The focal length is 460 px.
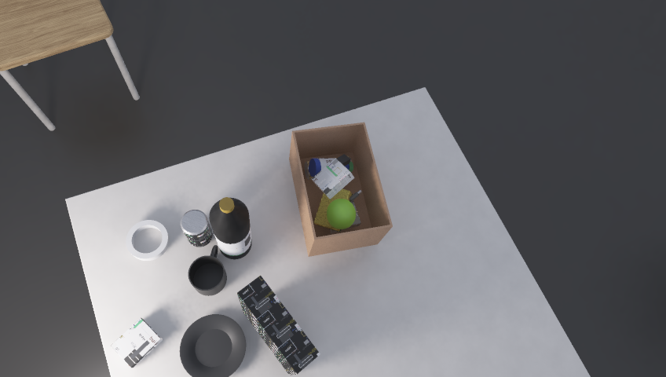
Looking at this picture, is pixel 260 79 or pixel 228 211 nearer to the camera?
pixel 228 211

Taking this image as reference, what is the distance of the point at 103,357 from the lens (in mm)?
1721

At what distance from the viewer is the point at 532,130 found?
2.387m

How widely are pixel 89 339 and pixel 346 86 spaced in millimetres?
1592

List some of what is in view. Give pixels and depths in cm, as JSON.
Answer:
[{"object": "box", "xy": [276, 327], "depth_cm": 88.2}, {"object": "mug", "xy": [208, 274], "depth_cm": 120.0}]

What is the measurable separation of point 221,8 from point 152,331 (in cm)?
184.2

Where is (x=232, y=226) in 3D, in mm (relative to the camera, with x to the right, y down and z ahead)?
(-220, 83, 1001)

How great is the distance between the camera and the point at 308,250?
1.238 metres

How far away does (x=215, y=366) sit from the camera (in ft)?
3.673

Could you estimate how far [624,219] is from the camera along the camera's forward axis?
7.413 ft

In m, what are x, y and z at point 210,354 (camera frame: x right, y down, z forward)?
(-0.302, 0.408, 1.128)

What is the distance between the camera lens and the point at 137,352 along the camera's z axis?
42.73 inches

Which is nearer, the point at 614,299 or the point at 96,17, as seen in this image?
the point at 96,17

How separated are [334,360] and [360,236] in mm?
322

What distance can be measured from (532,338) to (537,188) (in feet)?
3.862

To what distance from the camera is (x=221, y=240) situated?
1077mm

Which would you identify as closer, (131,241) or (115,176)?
(131,241)

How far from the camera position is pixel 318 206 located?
4.312 ft
